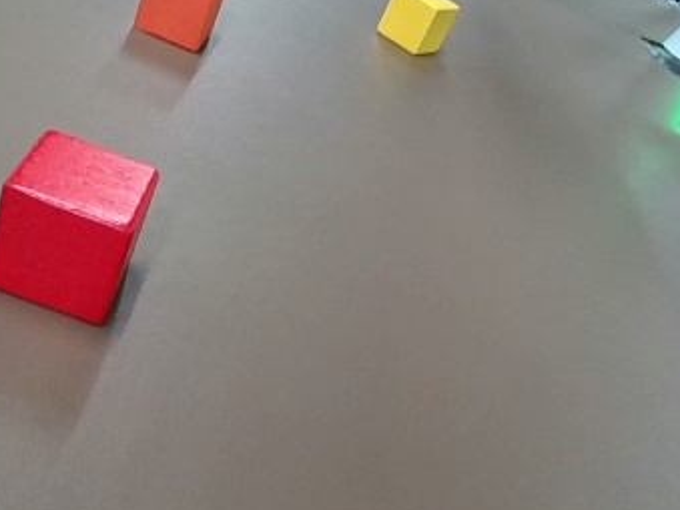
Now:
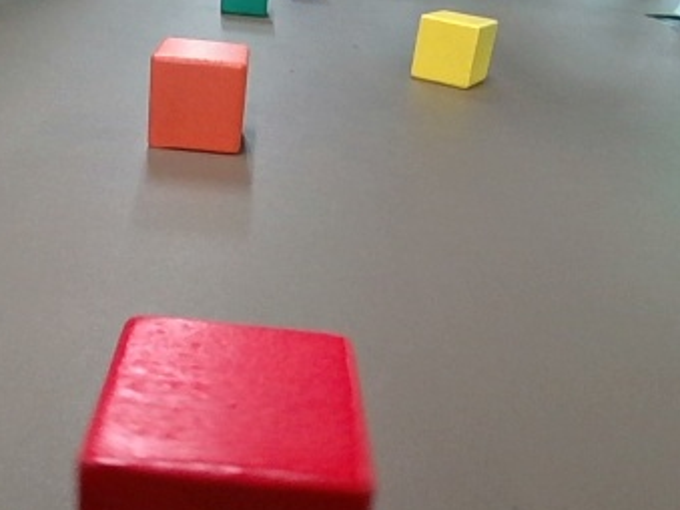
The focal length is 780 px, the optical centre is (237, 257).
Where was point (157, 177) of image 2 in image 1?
[129, 51]
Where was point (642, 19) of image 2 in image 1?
[634, 40]
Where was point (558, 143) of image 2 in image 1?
[449, 120]
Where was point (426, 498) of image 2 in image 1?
[188, 279]
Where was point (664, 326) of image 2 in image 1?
[408, 251]
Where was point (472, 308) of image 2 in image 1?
[290, 201]
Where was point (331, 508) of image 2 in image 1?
[106, 235]
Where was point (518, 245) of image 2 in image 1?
[353, 177]
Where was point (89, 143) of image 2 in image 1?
[90, 11]
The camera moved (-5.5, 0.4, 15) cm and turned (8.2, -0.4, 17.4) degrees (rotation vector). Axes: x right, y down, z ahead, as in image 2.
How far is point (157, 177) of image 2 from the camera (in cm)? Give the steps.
In image 1: (129, 51)
Lens distortion: small
Without the rotation = (129, 51) rotated by (-8.2, 0.4, -17.4) degrees = (98, 205)
Shift in x = 98 − 157 = -59 px
Pixels from centre = 98 − 237 = -139 px
Depth = (focal length × move right − pixels from centre × move ahead) ÷ shift = (780 × (-5.5) − (-139) × 15) ÷ (-59) = (-4290 − (-2085)) ÷ (-59) = -2205 ÷ (-59) = 37.4 cm
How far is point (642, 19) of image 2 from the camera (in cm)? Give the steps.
In image 1: (634, 40)
Lens distortion: small
Without the rotation = (634, 40) rotated by (-8.2, 0.4, -17.4) degrees = (562, 50)
Shift in x = 562 − 642 = -80 px
Pixels from centre = 562 − 237 = 325 px
Depth = (focal length × move right − pixels from centre × move ahead) ÷ shift = (780 × (-5.5) − 325 × 15) ÷ (-80) = (-4290 − 4875) ÷ (-80) = -9165 ÷ (-80) = 114.6 cm
